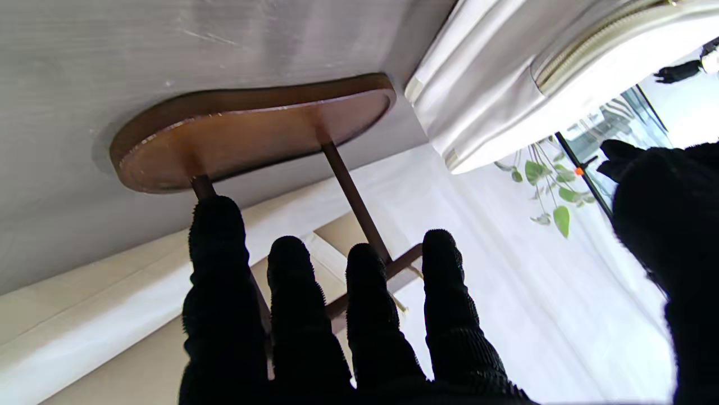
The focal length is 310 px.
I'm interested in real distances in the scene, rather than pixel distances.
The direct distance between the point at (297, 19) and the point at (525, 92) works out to 14.8cm.
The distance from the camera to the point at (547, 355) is 61.7cm.
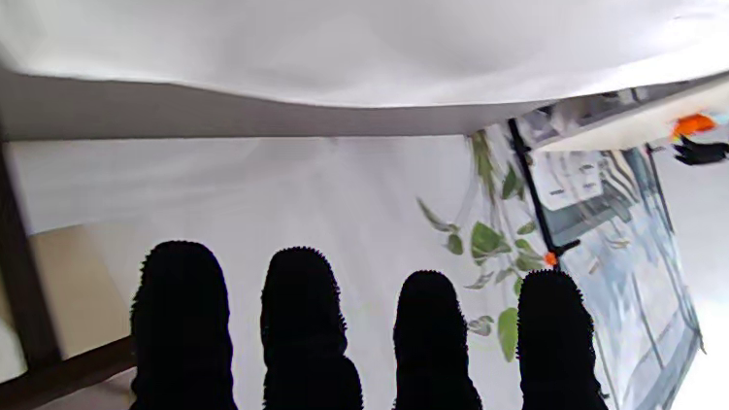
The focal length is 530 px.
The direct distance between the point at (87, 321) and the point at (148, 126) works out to 16.2cm.
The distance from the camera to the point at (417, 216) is 79.6cm.
